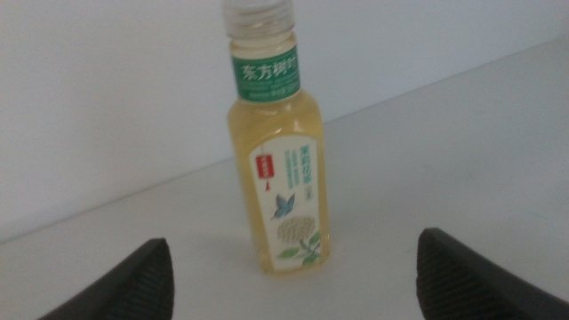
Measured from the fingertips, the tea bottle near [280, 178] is 148 mm away.
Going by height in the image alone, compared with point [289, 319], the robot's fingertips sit higher.
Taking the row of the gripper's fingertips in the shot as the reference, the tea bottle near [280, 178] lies above it.
